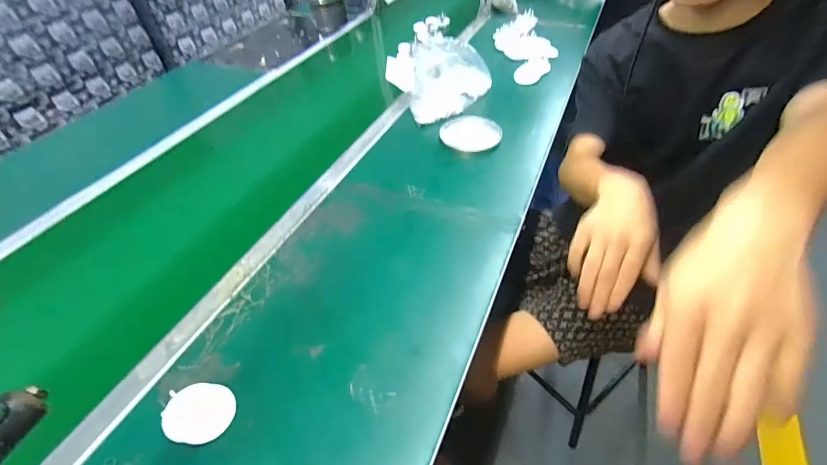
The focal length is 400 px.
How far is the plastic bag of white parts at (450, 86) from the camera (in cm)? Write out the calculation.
Opposite edges: (447, 37), (447, 118)
Physical size ≈ 19.3 cm
Size in the image = 118 - 37 = 81 px
Depth = focal length · physical size / size in the image = 400 · 19.3 / 81 = 95.3 cm
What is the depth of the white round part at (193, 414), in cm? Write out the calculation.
Opposite edges: (160, 413), (235, 413)
Physical size ≈ 8.7 cm
Size in the image = 235 - 160 = 75 px
Depth = focal length · physical size / size in the image = 400 · 8.7 / 75 = 46.4 cm
